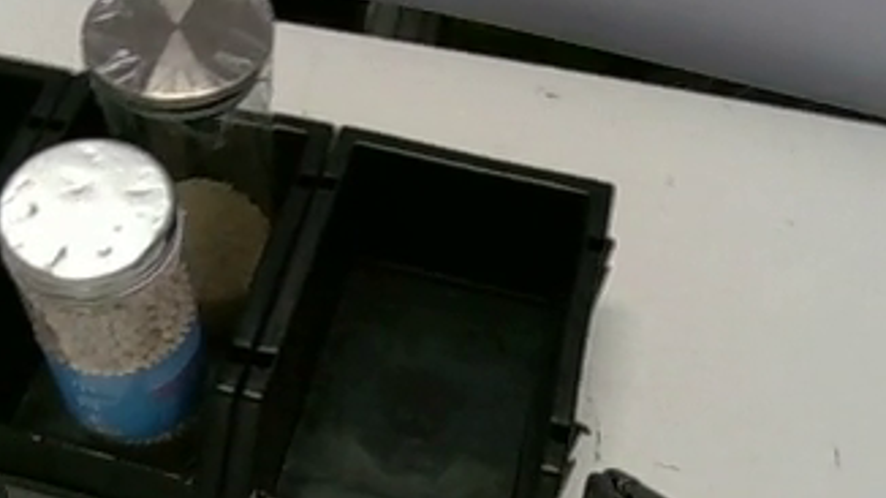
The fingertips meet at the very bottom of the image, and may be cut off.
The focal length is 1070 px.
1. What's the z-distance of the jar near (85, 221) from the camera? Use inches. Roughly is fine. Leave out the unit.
13
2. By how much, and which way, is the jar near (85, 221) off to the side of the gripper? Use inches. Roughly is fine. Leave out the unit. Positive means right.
-3
